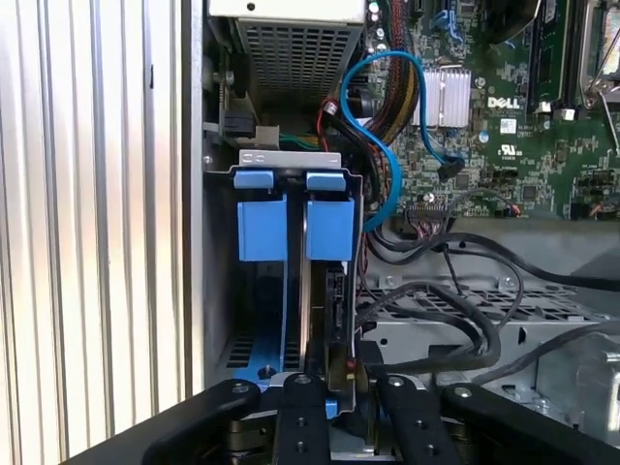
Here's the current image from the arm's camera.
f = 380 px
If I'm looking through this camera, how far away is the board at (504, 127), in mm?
~303 millimeters

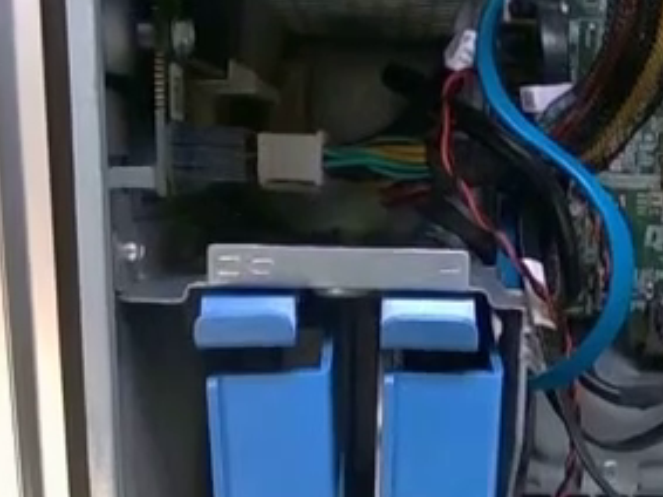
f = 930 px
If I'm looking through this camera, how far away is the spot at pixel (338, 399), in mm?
~166 millimeters

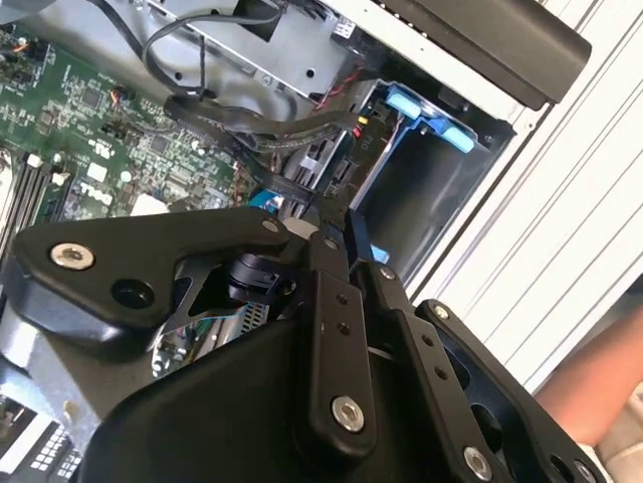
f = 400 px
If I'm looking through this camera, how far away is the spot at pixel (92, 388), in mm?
~62 millimeters

